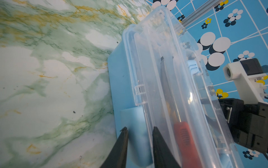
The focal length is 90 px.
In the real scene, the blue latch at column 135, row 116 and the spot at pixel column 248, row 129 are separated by 176 mm, point to point.
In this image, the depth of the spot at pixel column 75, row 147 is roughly 114 mm.
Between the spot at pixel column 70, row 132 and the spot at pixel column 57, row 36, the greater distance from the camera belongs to the spot at pixel column 57, row 36.
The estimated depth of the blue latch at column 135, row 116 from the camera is 96 mm.
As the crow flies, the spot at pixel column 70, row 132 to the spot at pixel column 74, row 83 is 59 mm.
